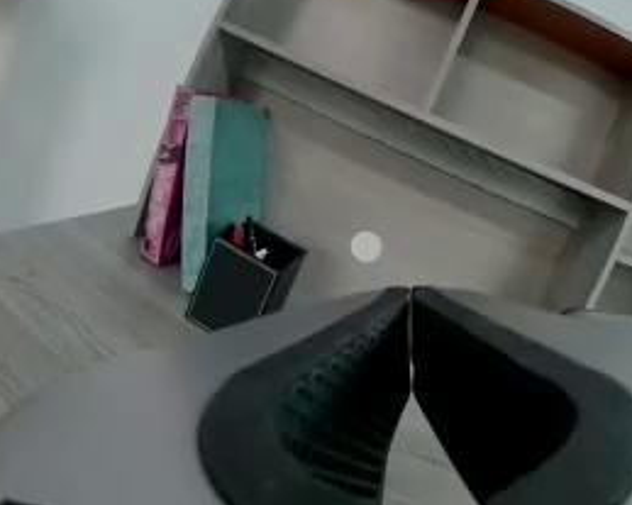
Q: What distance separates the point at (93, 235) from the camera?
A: 0.514 m
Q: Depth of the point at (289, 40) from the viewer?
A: 0.540 m
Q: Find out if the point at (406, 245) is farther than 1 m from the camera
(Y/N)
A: N
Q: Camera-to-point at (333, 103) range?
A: 0.540 m
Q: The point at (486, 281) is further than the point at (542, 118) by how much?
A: 0.102 m
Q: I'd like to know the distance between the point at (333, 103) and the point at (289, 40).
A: 0.137 m
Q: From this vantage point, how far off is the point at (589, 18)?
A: 0.308 m
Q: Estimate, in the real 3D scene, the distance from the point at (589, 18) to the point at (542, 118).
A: 0.185 m
